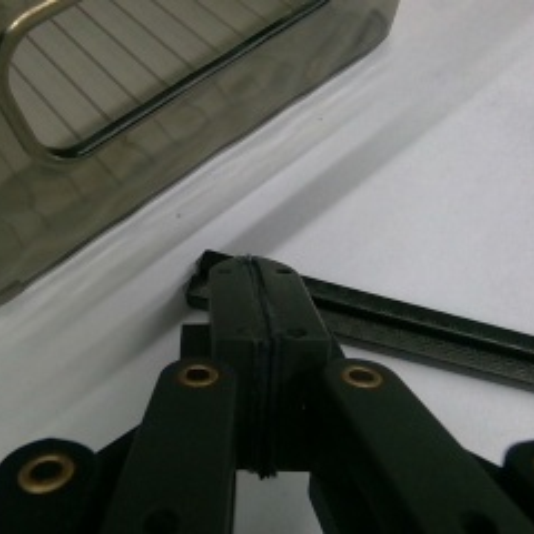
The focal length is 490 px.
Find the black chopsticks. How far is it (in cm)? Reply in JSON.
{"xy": [448, 334], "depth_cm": 9.9}
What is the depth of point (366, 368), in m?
0.071
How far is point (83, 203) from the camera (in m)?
0.114
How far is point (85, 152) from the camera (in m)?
0.102
